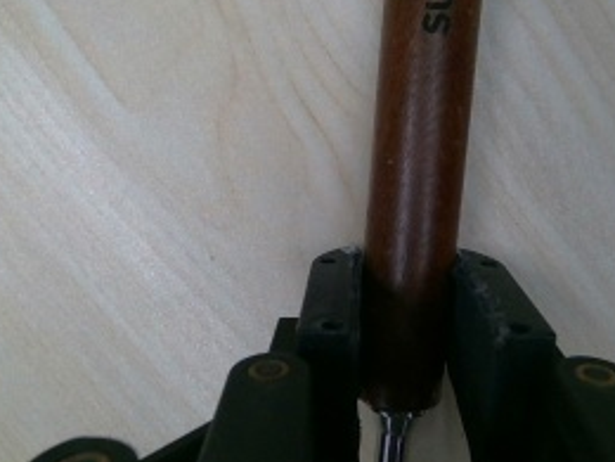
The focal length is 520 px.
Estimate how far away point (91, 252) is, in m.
0.11
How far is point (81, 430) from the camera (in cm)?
11.7
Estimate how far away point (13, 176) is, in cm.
11.0
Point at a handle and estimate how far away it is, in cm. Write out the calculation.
Location: (422, 145)
Opposite edges: (373, 183), (462, 191)
Apparent size = √((462 − 373)² + (191 − 183)²) = 89 px
Physical size ≈ 1.4 cm
Depth = focal length × physical size ÷ apparent size = 520 × 1.4 ÷ 89 = 8.2 cm
